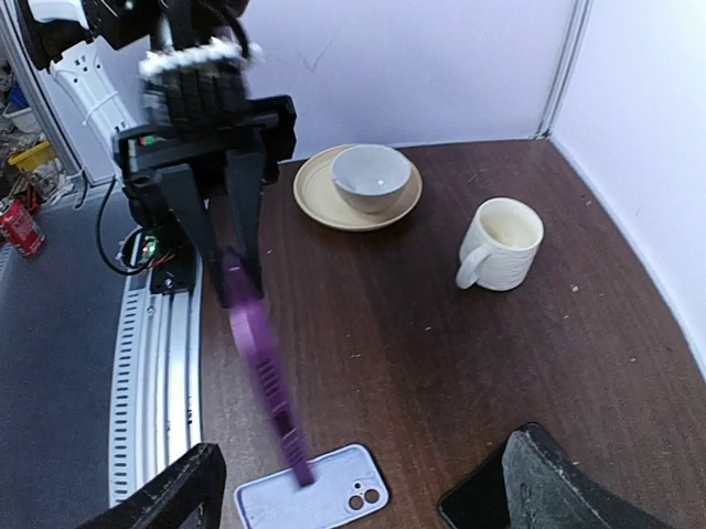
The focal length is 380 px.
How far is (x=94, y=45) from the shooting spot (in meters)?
0.322

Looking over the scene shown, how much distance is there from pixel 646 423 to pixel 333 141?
2.349 feet

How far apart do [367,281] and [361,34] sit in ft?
1.350

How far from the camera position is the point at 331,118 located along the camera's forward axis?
671 mm

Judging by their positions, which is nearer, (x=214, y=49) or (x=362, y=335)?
(x=214, y=49)

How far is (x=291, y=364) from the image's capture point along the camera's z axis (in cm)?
42.7

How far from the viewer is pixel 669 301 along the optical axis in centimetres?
46.8

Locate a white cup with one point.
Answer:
[502, 243]

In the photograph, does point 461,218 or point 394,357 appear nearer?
point 394,357

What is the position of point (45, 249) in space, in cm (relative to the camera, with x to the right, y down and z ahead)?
(-58.9, -2.4, 53.4)

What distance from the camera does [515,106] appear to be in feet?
2.358

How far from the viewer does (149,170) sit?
164mm

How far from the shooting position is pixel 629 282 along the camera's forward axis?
49.2 cm

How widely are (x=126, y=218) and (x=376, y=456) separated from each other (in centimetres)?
55.8

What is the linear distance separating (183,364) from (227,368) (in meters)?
0.060

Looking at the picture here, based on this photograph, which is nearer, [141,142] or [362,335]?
[141,142]

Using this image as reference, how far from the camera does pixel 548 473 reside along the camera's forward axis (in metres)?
0.069

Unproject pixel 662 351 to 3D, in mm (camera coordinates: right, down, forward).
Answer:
(451, 132, 417)
